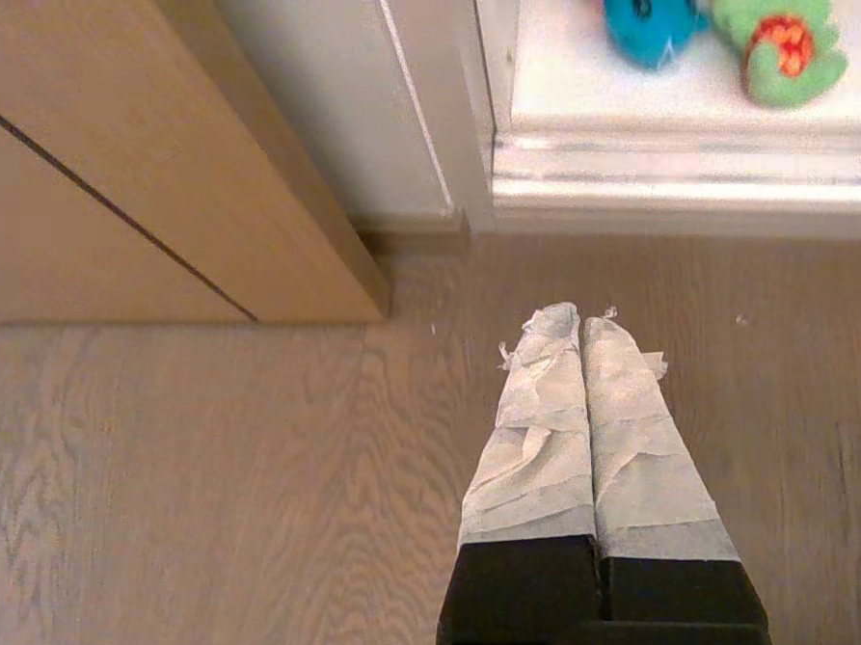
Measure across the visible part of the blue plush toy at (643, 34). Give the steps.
True size ≈ 9.4 cm
Opposite edges: (610, 34), (692, 34)
Size in the image = 692 − 610 = 82 px
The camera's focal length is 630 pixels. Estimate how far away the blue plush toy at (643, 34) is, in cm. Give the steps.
Distance from the camera = focal length × true size ÷ size in the image = 630 × 9.4 ÷ 82 = 72.2 cm
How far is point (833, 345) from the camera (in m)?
0.721
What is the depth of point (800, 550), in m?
0.655
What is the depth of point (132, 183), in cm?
46.7
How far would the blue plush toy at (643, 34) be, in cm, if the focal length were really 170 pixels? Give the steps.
Distance from the camera = focal length × true size ÷ size in the image = 170 × 9.4 ÷ 82 = 19.5 cm
